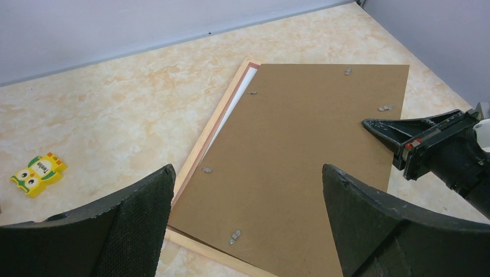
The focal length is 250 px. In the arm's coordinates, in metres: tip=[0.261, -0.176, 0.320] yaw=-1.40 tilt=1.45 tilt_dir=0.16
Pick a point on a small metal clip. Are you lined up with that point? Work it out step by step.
Small metal clip: at (237, 233)
Spot straight below the gripper: (233, 246)
Gap right in the image ≈ 0.005 m
Gap up in the image ≈ 0.018 m
Image right, in the arm's axes = (cos(yaw), sin(yaw)) = (cos(-1.40), sin(-1.40)) = (0.170, -0.985)
Image up, in the arm's axes = (-sin(yaw), cos(yaw)) = (0.985, 0.170)
Move = gap right × image right + gap up × image up = 0.005 × (0.170, -0.985) + 0.018 × (0.985, 0.170) = (0.019, -0.002) m
New position = tip + move = (0.261, -0.176) + (0.019, -0.002) = (0.280, -0.178) m
Distance to move = √(0.019² + (-0.002)²) = 0.019 m
Lined up (within 0.02 m)? 0.019 < 0.02, so yes
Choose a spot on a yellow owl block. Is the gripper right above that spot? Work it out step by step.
Yellow owl block: at (41, 174)
Spot straight below the gripper: (233, 246)
Gap right in the image ≈ -0.326 m
Gap up in the image ≈ 0.111 m
Image right, in the arm's axes = (cos(yaw), sin(yaw)) = (cos(-1.40), sin(-1.40)) = (0.170, -0.985)
Image up, in the arm's axes = (-sin(yaw), cos(yaw)) = (0.985, 0.170)
Move = gap right × image right + gap up × image up = -0.326 × (0.170, -0.985) + 0.111 × (0.985, 0.170) = (0.054, 0.340) m
New position = tip + move = (0.261, -0.176) + (0.054, 0.340) = (0.315, 0.164) m
Distance to move = √(0.054² + 0.340²) = 0.344 m
Lined up (within 0.02 m)? 0.344 ≥ 0.02, so no
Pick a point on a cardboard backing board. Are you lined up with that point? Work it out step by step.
Cardboard backing board: at (291, 131)
Spot straight below the gripper: (233, 246)
Gap right in the image ≈ 0.093 m
Gap up in the image ≈ 0.183 m
Image right, in the arm's axes = (cos(yaw), sin(yaw)) = (cos(-1.40), sin(-1.40)) = (0.170, -0.985)
Image up, in the arm's axes = (-sin(yaw), cos(yaw)) = (0.985, 0.170)
Move = gap right × image right + gap up × image up = 0.093 × (0.170, -0.985) + 0.183 × (0.985, 0.170) = (0.196, -0.060) m
New position = tip + move = (0.261, -0.176) + (0.196, -0.060) = (0.457, -0.236) m
Distance to move = √(0.196² + (-0.060)²) = 0.205 m
Lined up (within 0.02 m)? 0.205 ≥ 0.02, so no
